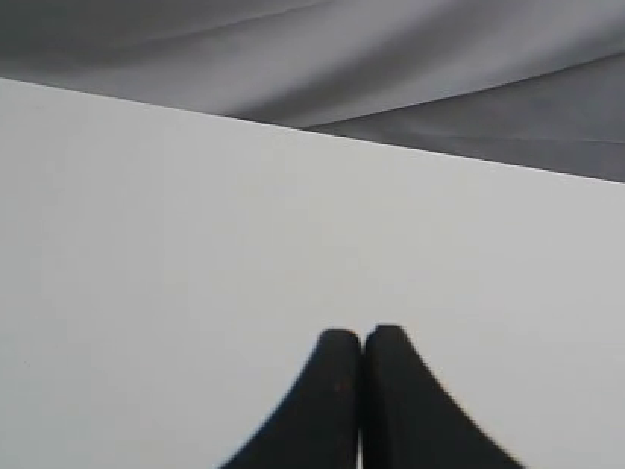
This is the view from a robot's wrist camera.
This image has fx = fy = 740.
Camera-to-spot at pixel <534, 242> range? about 22 inches
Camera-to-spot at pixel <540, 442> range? about 15 inches
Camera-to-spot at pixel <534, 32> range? about 43 inches
